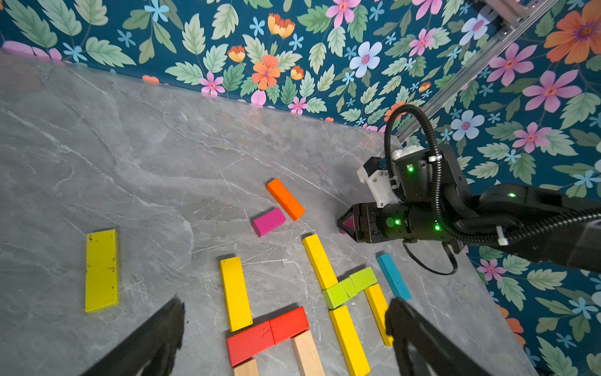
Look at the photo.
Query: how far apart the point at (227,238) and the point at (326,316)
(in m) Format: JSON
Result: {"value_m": 0.206}
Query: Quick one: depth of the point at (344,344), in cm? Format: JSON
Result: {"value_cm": 32.9}
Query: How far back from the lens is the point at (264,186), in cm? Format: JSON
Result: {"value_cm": 43.8}
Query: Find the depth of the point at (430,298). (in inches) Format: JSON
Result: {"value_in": 18.3}
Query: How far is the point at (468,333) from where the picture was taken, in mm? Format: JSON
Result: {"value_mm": 458}
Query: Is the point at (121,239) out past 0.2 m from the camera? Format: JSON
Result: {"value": true}
